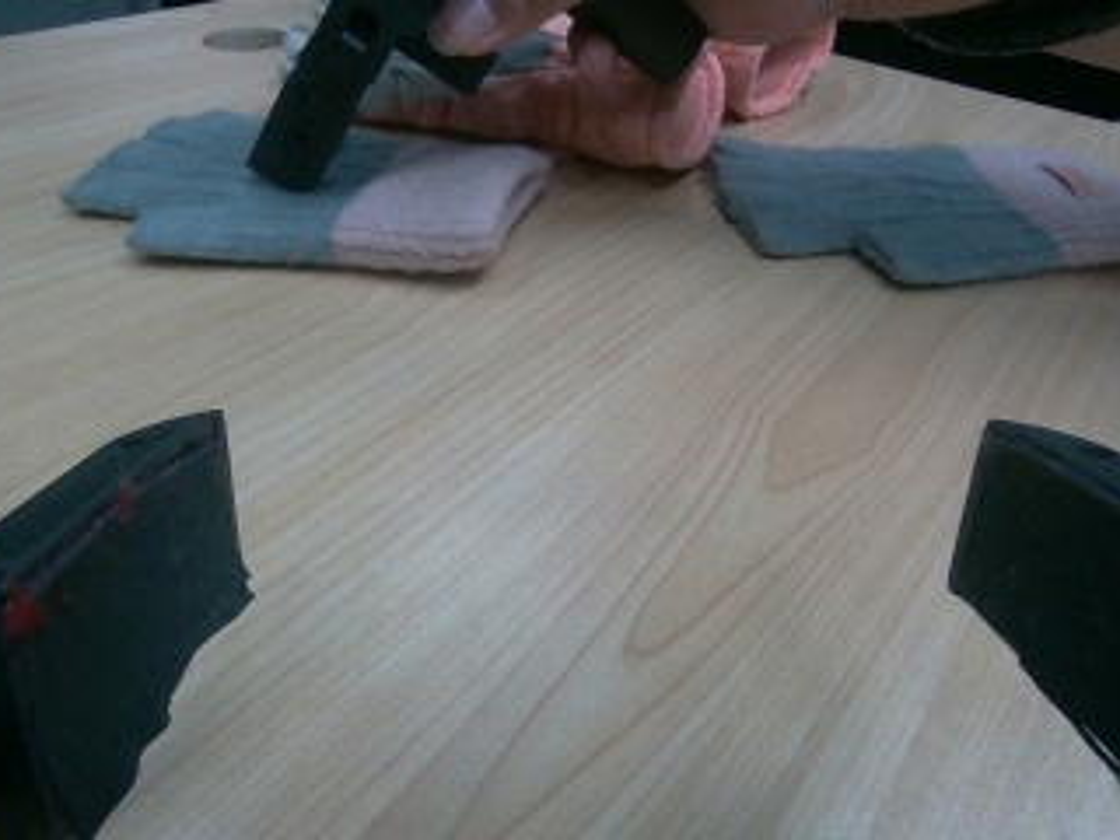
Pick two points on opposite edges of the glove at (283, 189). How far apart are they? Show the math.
True span ≈ 15.8 cm
Edge pixels: (79, 179), (530, 203)
Span in the image = √((530 - 79)² + (203 - 179)²) = 452 px
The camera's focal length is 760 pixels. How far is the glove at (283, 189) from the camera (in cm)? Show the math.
Distance = focal length × true span / span in the image = 760 × 15.8 / 452 = 26.6 cm
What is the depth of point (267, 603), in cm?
14.7
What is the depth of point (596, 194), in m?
0.295
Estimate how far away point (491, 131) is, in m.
0.314
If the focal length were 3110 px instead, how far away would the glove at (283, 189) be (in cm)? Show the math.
Distance = focal length × true span / span in the image = 3110 × 15.8 / 452 = 108.7 cm
